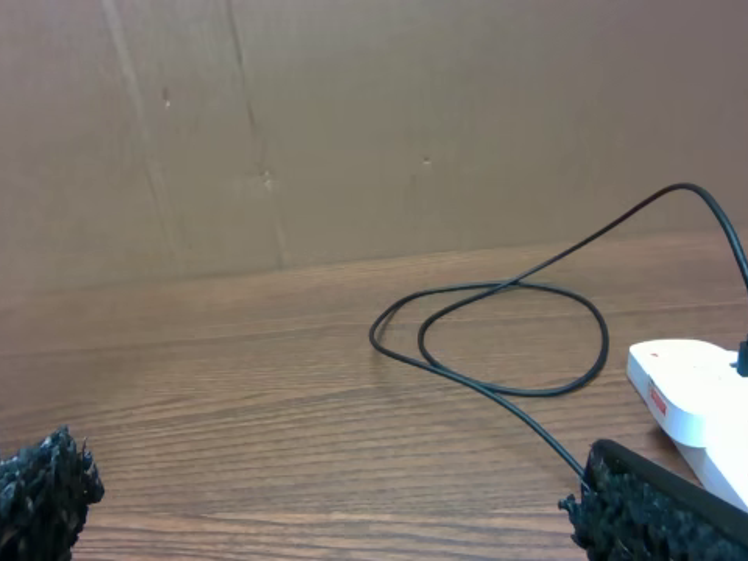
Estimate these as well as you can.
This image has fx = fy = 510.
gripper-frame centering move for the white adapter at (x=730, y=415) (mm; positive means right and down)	(207, 106)
